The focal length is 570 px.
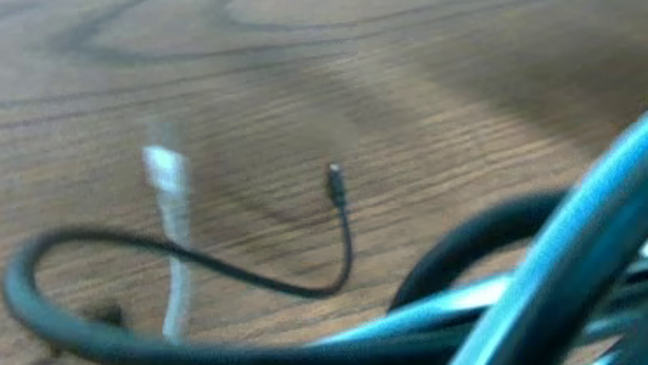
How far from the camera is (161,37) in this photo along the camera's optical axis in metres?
0.37

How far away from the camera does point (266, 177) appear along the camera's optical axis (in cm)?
33.8

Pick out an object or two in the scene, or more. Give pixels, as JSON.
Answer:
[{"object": "cables", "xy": [551, 290]}]

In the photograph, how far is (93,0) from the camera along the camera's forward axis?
37.7 centimetres

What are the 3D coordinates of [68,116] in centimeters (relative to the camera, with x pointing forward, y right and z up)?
(34.2, -14.9, 3.9)

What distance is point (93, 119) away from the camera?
0.34m

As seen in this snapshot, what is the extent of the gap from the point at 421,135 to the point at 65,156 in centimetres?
21.1

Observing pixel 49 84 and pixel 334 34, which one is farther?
pixel 334 34

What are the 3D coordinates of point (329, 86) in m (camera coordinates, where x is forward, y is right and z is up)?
(0.368, 0.004, 0.062)

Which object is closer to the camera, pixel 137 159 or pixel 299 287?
pixel 299 287

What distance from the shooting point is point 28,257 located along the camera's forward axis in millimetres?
306

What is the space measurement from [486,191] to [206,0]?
0.733 feet

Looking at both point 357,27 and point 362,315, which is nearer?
point 362,315

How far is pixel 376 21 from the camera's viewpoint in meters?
0.39

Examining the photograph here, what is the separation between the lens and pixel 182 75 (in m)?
0.36

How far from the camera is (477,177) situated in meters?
0.35

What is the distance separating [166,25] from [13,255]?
0.551 ft

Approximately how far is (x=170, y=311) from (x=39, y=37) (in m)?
0.19
